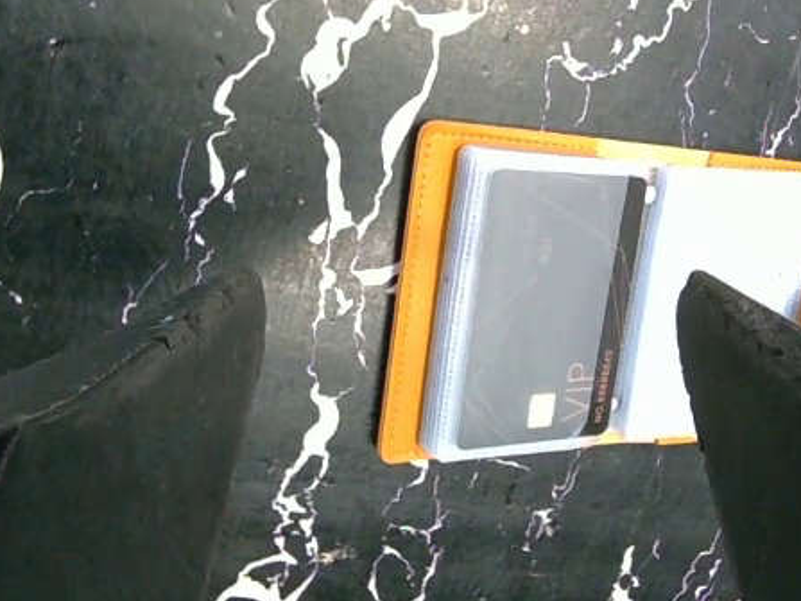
Operator: Tell me how far into the scene the dark grey VIP credit card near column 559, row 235 sits, measured from the camera.
(1) 0.07 m (2) 0.13 m (3) 0.23 m
Robot: (3)
Operator: left or right of the gripper, the dark grey VIP credit card?
(1) left (2) right
Robot: (2)
